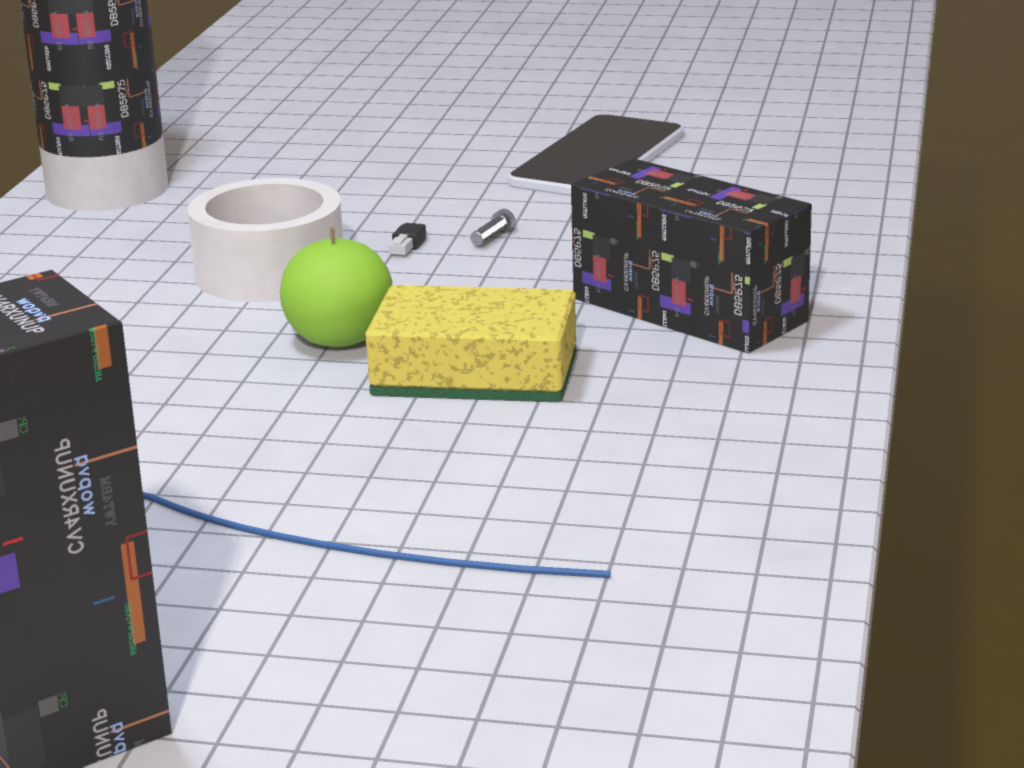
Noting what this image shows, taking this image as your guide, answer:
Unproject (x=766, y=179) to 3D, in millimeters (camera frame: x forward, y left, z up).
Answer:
(1514, -182, 146)

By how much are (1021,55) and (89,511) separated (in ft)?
12.366

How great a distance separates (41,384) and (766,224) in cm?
53.0

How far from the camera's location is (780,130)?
1.612 meters

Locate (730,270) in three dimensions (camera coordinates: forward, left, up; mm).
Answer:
(1229, -127, 66)

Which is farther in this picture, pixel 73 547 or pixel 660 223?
pixel 660 223

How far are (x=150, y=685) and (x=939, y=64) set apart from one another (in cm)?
364.4

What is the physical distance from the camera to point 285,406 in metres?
1.198

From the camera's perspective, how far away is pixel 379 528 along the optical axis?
1.065m

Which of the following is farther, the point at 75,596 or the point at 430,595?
the point at 430,595

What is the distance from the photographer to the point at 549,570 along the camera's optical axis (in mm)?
1016

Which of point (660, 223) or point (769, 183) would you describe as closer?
point (660, 223)

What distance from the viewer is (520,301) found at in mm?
1222

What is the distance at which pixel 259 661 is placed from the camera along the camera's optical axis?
95.6cm

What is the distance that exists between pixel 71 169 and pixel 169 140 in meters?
0.160

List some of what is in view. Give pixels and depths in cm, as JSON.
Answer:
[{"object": "phone", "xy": [594, 151], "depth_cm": 155.7}]

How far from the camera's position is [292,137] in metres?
1.636

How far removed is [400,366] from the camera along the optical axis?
3.920ft
